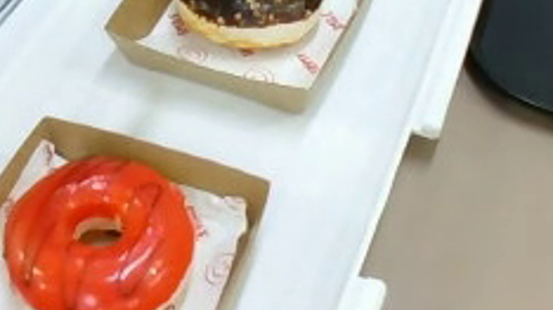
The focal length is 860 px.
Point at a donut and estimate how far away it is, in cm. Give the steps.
Position in the image: (98, 240)
Edges: (5, 228), (189, 258)
Size in the image = sqrt((189 - 5)^2 + (258 - 228)^2) = 186 px
True size: about 8.9 cm
Distance from the camera = focal length * true size / size in the image = 860 * 8.9 / 186 = 41.2 cm
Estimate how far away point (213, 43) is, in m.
0.516
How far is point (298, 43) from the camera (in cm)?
51.9
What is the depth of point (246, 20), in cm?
50.1
